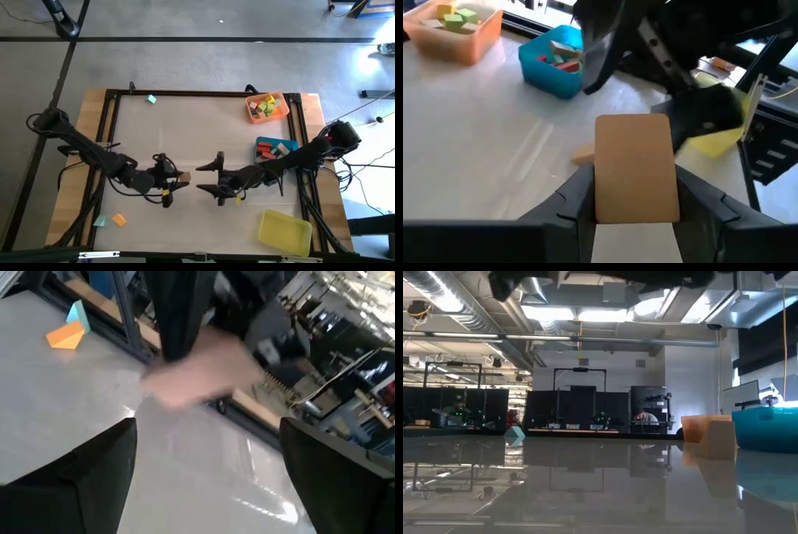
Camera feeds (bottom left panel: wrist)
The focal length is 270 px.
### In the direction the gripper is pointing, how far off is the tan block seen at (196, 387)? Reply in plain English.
The fingertips would draw even with the tan block seen at (196, 387) after a forward move of 0.024 m.

